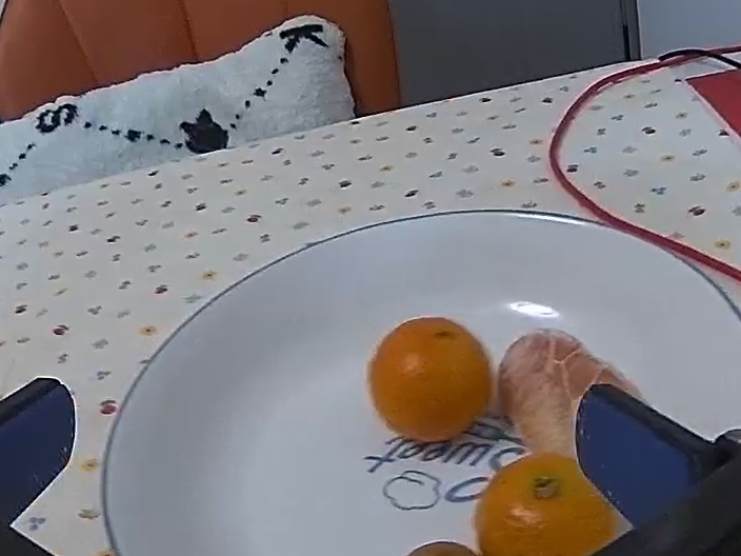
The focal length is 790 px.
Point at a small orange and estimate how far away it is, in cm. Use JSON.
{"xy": [431, 371], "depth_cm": 24.2}
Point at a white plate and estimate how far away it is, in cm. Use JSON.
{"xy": [255, 471], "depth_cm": 26.0}
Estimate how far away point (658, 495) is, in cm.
9.6
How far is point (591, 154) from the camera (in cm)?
41.3
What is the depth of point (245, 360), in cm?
29.0
